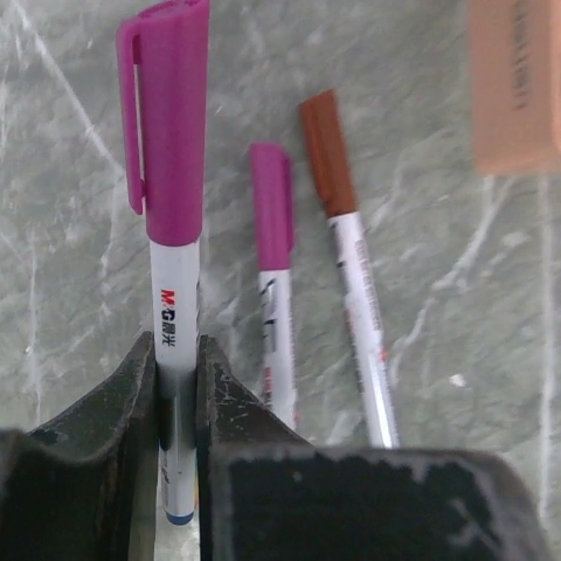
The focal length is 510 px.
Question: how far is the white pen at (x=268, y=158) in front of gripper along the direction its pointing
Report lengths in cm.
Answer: 5.3 centimetres.

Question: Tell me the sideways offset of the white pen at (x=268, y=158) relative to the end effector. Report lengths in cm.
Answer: 2.5 centimetres to the right.

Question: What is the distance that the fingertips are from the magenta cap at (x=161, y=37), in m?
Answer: 0.092 metres.

